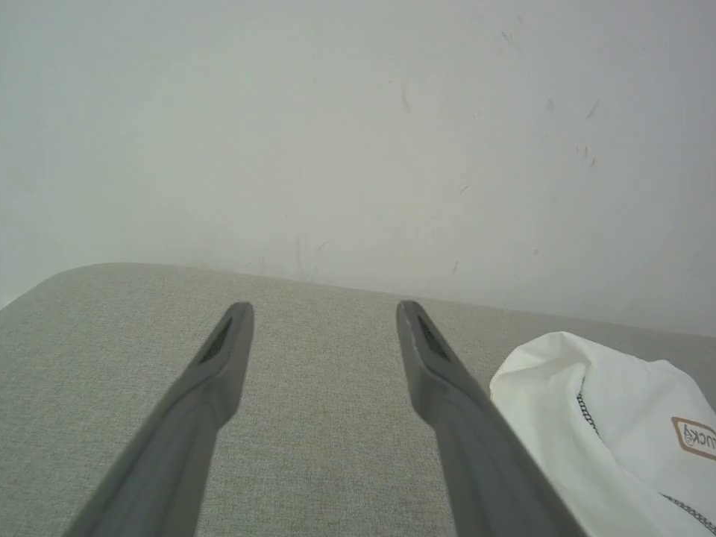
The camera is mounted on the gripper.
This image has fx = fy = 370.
Q: camera distance: the spot at pixel (284, 374) less than the spot at pixel (715, 259)? True or false?
A: true
Q: camera distance: the spot at pixel (389, 302) less than the spot at pixel (109, 214)? True or false?
A: true
Q: camera distance: the spot at pixel (603, 305) less than the spot at pixel (70, 131)? True or false?
A: false
Q: distance camera the spot at pixel (461, 382)
A: about 7.8 cm
Q: Distance from the spot at pixel (461, 382) to the spot at pixel (389, 302)?
A: about 37.8 cm
Q: Any idea how far the spot at pixel (109, 214) is from the spot at pixel (284, 374)?
A: about 45.3 cm
